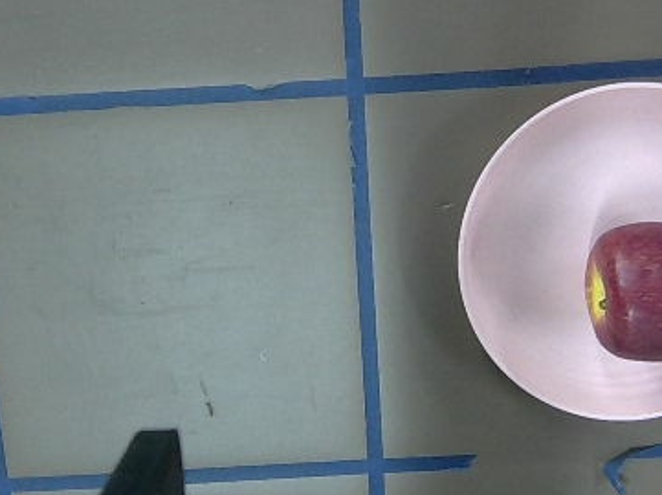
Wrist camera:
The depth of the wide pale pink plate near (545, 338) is 51.1 cm.
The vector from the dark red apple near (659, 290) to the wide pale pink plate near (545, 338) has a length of 9.3 cm.
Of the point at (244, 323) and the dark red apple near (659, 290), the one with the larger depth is the point at (244, 323).
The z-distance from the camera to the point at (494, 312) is 50.5 cm.
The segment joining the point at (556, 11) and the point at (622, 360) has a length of 21.1 cm.
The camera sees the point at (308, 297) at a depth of 52.5 cm.
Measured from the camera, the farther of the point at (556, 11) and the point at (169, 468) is the point at (556, 11).
